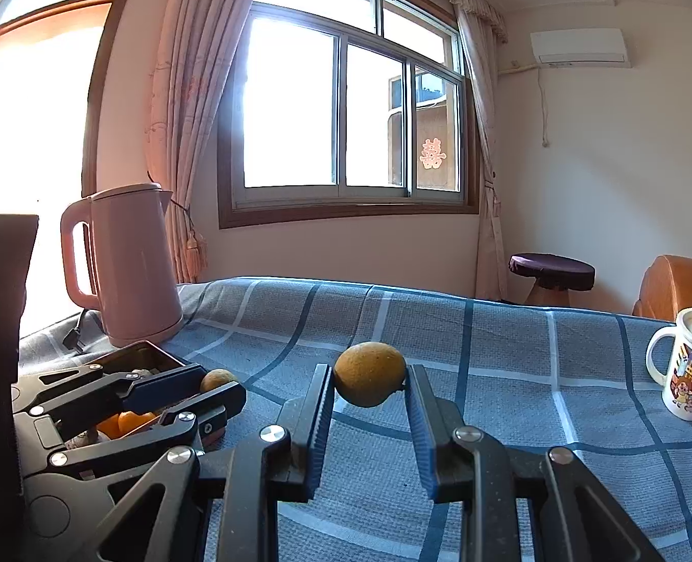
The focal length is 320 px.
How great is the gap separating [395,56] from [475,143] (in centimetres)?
90.3

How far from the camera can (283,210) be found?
4.215ft

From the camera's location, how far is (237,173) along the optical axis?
1.153 meters

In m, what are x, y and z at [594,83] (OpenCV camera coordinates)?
(1.781, -1.493, 1.397)

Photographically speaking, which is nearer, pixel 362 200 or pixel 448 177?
pixel 362 200

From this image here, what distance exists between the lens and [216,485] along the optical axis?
0.063 meters

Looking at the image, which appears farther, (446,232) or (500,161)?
(500,161)

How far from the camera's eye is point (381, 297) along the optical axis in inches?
15.61

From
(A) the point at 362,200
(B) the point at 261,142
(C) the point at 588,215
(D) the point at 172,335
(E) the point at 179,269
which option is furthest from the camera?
(C) the point at 588,215

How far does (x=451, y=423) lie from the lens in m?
0.080

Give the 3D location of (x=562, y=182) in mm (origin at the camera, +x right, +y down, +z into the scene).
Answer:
(1598, -758, 1857)

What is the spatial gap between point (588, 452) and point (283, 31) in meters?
1.742

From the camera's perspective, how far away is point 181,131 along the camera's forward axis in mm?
874

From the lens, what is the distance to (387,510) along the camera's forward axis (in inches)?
6.25

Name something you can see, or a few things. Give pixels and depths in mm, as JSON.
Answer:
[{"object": "tin", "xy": [154, 355], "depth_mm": 295}]

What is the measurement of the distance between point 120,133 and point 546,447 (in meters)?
1.326

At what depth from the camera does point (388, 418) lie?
0.250 metres

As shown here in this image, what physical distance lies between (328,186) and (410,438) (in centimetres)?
138.3
